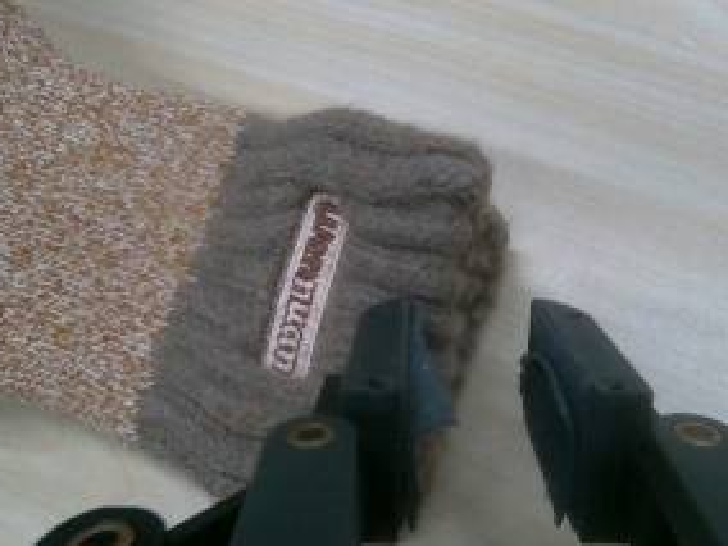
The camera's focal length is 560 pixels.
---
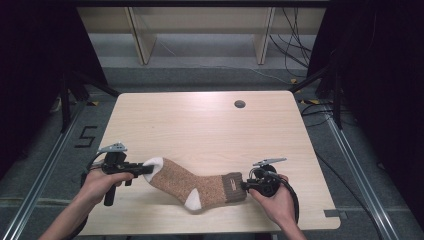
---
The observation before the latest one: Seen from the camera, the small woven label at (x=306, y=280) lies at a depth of five inches.
